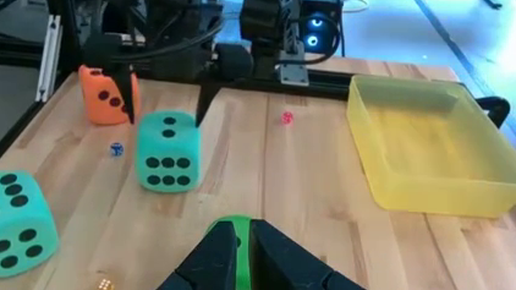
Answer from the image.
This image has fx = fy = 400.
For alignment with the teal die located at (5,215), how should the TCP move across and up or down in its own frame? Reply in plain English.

To line the gripper up with the teal die located at (5,215) in its own frame, it should move 20.7 cm left and 11.5 cm down.

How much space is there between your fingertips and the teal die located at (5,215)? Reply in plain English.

About 34.1 cm from the teal die located at (5,215).

